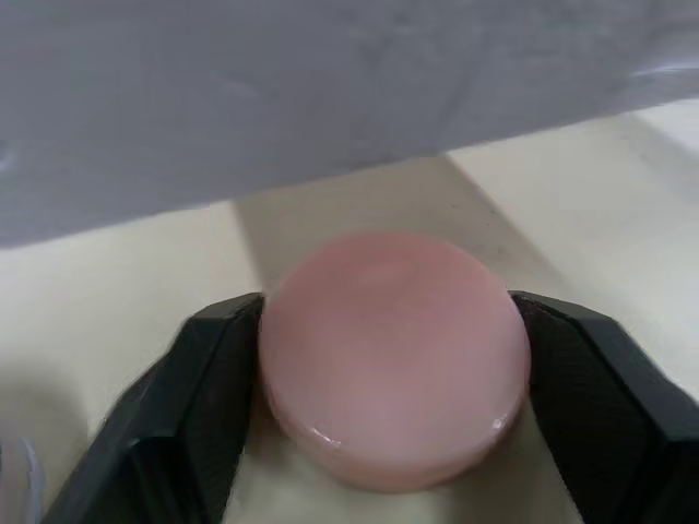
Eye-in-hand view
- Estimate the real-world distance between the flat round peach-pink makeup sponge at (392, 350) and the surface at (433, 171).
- The estimated distance from the surface at (433, 171) to the flat round peach-pink makeup sponge at (392, 350) is 9 centimetres.
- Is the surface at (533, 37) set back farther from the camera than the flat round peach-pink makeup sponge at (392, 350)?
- yes
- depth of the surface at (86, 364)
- Along the camera's viewing axis, the surface at (86, 364) is 10 centimetres out.
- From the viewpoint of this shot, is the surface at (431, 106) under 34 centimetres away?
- yes
